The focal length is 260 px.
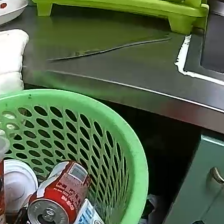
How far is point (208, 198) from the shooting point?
0.37 meters

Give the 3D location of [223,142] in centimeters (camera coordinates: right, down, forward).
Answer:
(14.5, 3.4, 31.2)

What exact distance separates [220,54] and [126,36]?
37.7 centimetres

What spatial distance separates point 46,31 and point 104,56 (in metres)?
0.16

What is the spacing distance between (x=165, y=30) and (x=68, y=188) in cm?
33.9

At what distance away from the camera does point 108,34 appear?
1.449ft

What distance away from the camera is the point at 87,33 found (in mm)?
442

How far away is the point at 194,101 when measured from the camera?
0.969 ft

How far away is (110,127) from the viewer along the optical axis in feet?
1.00

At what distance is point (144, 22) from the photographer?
1.646ft

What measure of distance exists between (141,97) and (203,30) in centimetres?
27.4

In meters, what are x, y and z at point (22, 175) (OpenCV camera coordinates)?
(-0.131, 0.092, 0.353)

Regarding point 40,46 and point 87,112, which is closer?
point 87,112

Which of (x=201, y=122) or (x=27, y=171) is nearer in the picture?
(x=201, y=122)

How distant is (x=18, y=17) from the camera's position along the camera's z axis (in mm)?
543

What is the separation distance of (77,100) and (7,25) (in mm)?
300

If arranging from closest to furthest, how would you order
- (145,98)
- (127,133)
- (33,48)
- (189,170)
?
(127,133) → (145,98) → (189,170) → (33,48)

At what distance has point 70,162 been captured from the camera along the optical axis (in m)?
0.37

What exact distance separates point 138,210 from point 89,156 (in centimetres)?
16.6

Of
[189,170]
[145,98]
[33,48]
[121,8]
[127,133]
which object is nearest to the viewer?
[127,133]

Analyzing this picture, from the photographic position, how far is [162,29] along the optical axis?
1.559 ft

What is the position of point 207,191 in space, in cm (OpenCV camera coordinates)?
(15.0, 11.7, 36.3)
